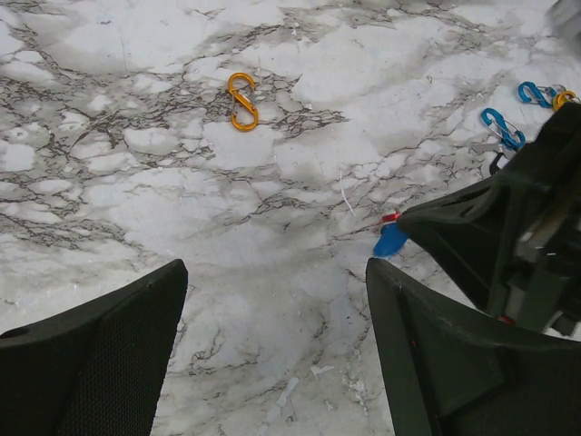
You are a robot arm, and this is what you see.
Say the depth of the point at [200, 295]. About 256 millimeters.
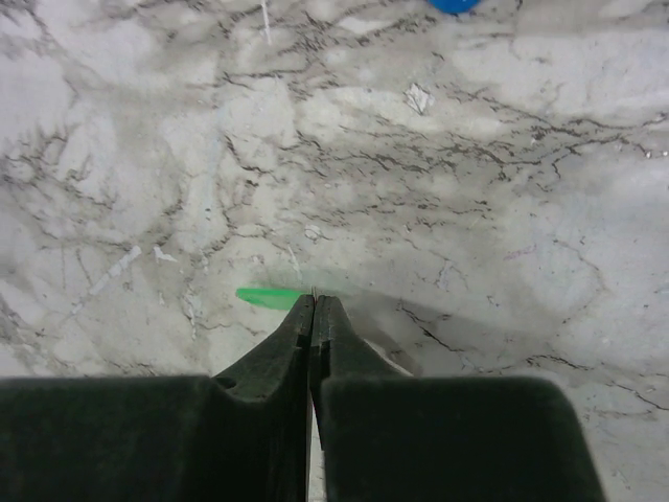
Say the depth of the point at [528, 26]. About 130 millimeters.
